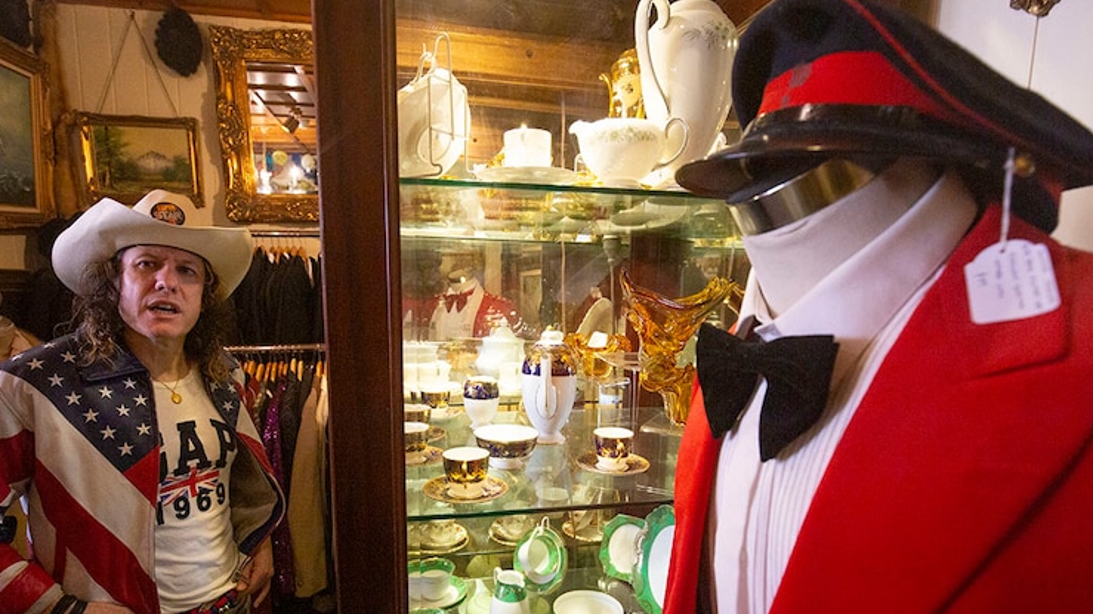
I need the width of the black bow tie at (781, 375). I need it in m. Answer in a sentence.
The physical width of the black bow tie at (781, 375) comes out to 0.100 metres.
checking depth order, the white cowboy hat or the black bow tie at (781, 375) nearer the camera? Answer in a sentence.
Out of the white cowboy hat and the black bow tie at (781, 375), closest to the camera is the black bow tie.
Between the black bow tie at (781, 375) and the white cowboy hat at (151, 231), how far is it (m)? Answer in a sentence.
Measured point to point, the white cowboy hat at (151, 231) and the black bow tie at (781, 375) are 1.123 metres apart.
